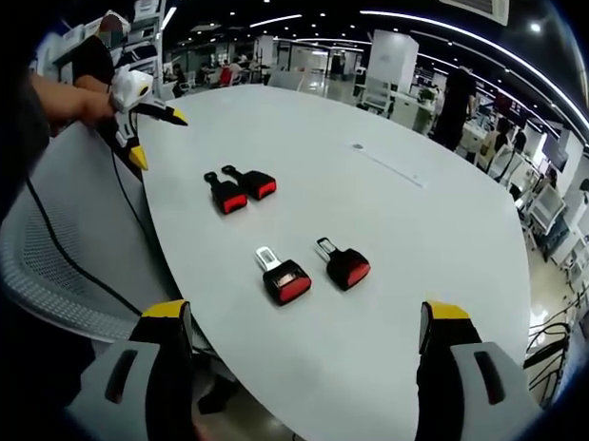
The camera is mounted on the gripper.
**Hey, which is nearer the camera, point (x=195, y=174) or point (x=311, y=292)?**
point (x=311, y=292)

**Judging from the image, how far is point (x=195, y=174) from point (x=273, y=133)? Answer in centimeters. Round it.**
35 centimeters

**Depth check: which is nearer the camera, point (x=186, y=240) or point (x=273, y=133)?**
point (x=186, y=240)

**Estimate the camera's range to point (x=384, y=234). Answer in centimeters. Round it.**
37 centimeters

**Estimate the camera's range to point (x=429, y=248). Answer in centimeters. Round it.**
35 centimeters

